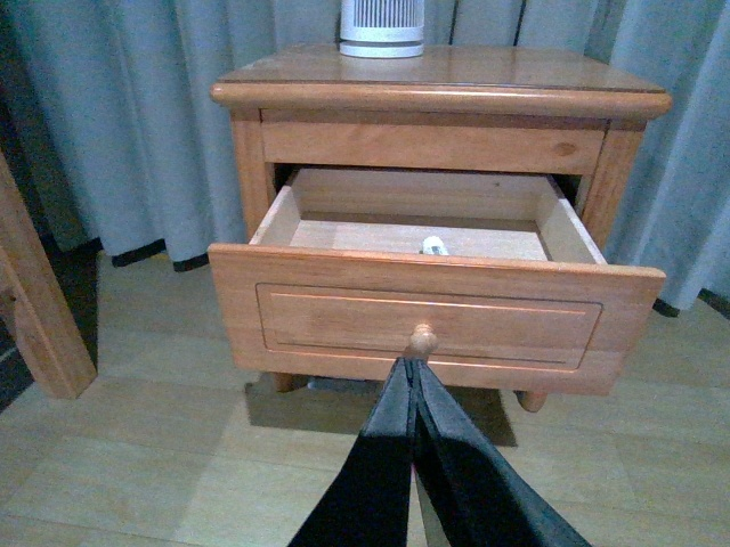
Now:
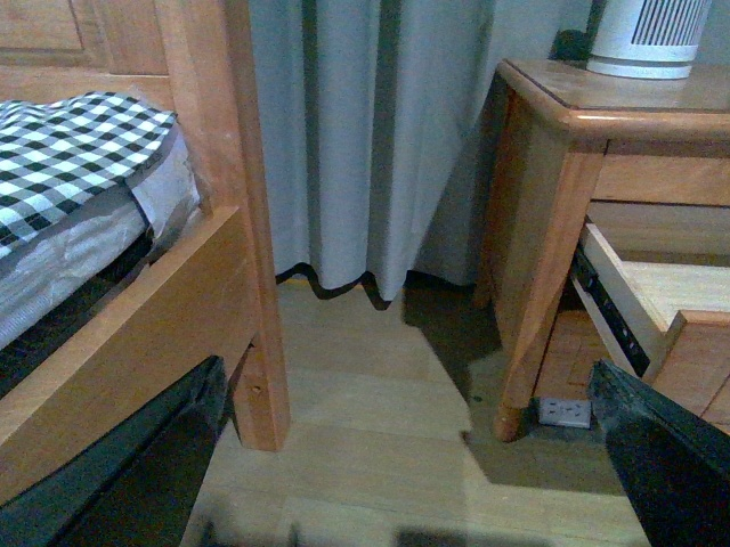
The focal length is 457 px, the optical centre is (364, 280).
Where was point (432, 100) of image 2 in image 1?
hidden
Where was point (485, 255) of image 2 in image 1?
hidden
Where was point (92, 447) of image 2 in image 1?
on the gripper
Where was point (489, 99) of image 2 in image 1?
hidden
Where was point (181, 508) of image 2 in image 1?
on the gripper
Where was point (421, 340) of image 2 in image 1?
hidden
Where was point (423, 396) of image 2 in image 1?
hidden
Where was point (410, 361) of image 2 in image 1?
hidden
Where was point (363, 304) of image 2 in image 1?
hidden
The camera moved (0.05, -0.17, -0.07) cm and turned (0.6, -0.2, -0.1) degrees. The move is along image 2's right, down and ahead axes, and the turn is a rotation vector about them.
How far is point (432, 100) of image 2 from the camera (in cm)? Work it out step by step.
Match in image 1: hidden, so can't triangulate
Depth by eye: about 79.3 cm
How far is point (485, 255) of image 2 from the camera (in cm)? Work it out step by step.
Match in image 1: hidden, so can't triangulate
Depth by eye: about 84.8 cm
